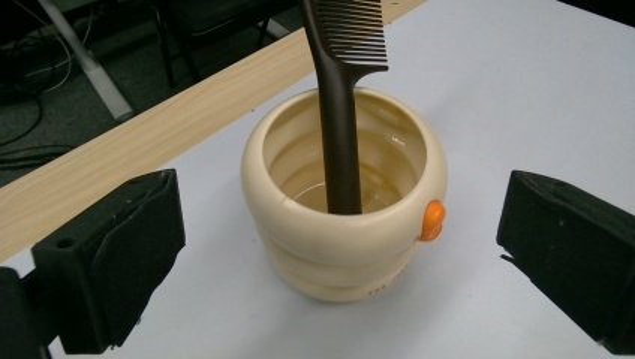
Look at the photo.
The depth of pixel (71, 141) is 1.174 metres.
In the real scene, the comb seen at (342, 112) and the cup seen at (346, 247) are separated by 0.067 metres, point to point.
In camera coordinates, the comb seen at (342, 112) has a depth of 0.162 metres.
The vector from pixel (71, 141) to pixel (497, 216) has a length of 1.401 metres.
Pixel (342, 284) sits 0.173 metres from the camera.
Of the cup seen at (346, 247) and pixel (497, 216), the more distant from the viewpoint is pixel (497, 216).
